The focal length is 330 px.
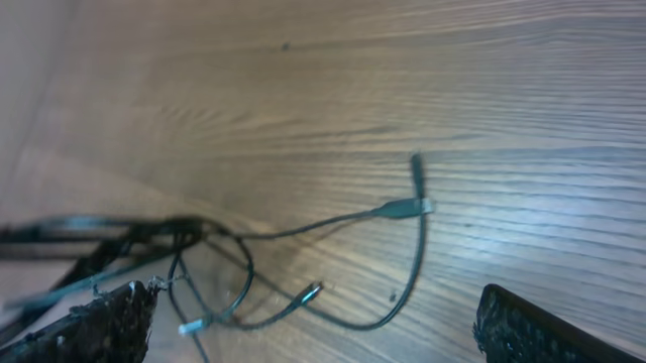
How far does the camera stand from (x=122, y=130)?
53.9 cm

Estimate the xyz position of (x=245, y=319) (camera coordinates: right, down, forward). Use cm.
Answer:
(-7.6, 14.3, 33.3)

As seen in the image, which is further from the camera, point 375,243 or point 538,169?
point 375,243

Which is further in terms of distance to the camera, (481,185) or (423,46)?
(423,46)

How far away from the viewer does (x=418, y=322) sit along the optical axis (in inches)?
10.00

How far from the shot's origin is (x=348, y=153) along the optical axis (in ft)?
1.046

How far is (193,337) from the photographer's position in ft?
1.186

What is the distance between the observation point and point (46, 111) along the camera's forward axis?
71.8 centimetres

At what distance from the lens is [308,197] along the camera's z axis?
1.084 ft

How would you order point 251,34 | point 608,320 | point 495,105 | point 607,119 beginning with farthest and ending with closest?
1. point 251,34
2. point 495,105
3. point 607,119
4. point 608,320

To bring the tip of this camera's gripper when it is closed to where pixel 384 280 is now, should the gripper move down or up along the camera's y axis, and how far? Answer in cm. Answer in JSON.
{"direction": "down", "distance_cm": 5.0}

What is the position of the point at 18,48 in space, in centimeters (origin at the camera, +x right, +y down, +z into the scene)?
(-65.7, -28.5, 70.9)

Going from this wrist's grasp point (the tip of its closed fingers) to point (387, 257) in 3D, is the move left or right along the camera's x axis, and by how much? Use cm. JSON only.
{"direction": "right", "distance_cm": 5.7}

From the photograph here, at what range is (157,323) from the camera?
395 mm

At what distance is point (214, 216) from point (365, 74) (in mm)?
235

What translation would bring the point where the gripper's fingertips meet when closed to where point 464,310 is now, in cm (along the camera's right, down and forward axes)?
(10.7, 6.2, 14.6)

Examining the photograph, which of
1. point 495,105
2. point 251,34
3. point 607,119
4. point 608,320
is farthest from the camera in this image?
point 251,34

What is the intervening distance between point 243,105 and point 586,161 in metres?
0.345

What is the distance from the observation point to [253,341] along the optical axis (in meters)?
0.322

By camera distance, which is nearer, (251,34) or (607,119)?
(607,119)

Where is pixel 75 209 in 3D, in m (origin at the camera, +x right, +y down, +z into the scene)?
(-0.420, 0.051, 0.556)

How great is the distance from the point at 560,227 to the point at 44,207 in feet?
2.601

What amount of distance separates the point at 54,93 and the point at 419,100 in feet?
2.673

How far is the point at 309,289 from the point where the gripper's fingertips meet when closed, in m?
0.222

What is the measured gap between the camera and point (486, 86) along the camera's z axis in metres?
0.270

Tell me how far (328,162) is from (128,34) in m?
0.528

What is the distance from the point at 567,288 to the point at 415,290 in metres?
0.100
